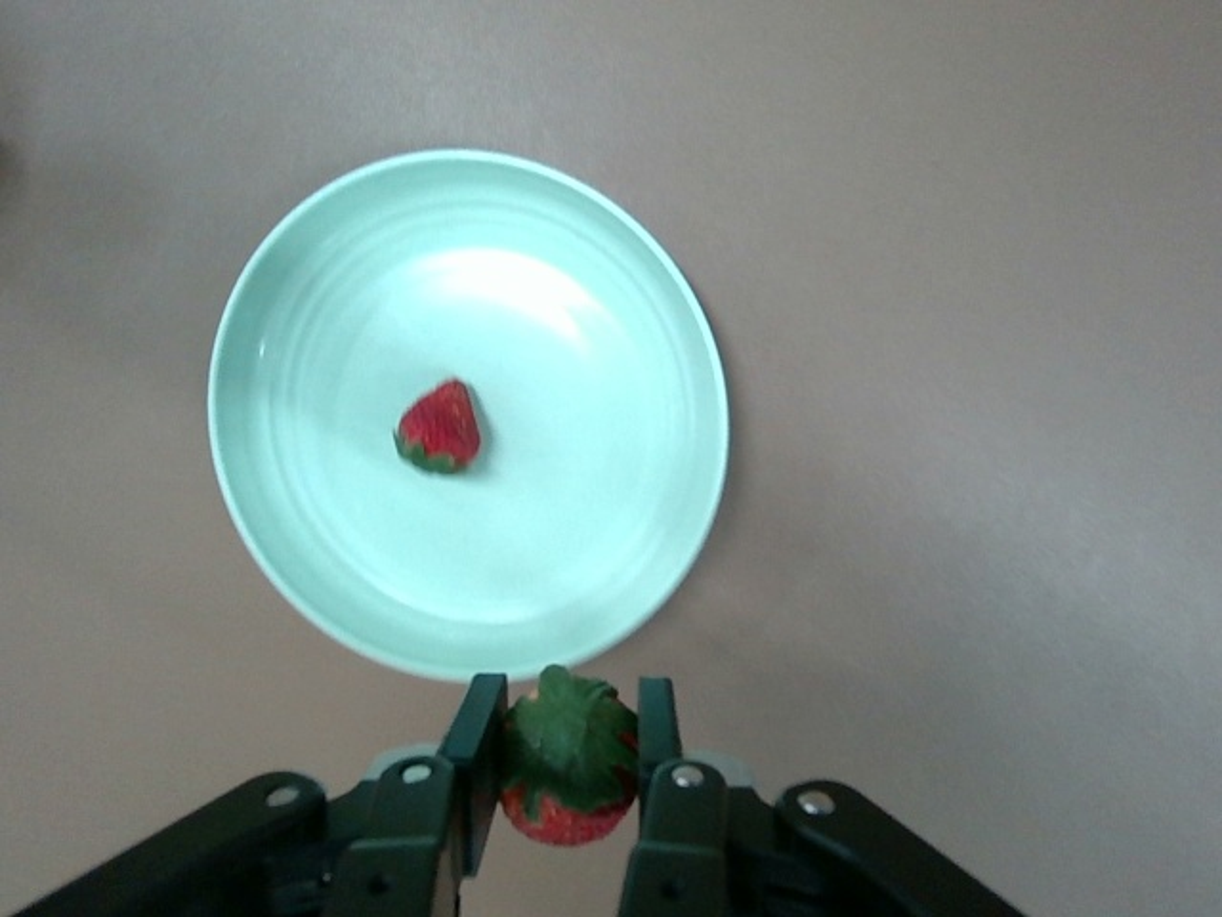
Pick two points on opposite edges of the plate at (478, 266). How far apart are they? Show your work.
Real span ~ 19.5 cm
Edge pixels: (209, 415), (726, 415)
Span in pixels = 726 - 209 = 517 px
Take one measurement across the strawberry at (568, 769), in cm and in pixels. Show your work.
Real span ~ 3.1 cm
Edge pixels: (568, 673), (568, 845)
Span in pixels = 845 - 673 = 172 px
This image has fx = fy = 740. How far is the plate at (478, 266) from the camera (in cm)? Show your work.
Distance = focal length * real span / span in pixels = 740 * 19.5 / 517 = 27.9 cm
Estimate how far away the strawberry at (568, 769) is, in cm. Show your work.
Distance = focal length * real span / span in pixels = 740 * 3.1 / 172 = 13.3 cm
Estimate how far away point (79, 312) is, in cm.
30.6
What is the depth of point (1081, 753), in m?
0.301
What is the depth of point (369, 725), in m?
0.327
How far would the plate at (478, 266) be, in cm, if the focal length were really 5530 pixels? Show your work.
Distance = focal length * real span / span in pixels = 5530 * 19.5 / 517 = 208.6 cm
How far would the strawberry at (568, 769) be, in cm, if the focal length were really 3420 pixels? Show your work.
Distance = focal length * real span / span in pixels = 3420 * 3.1 / 172 = 61.6 cm
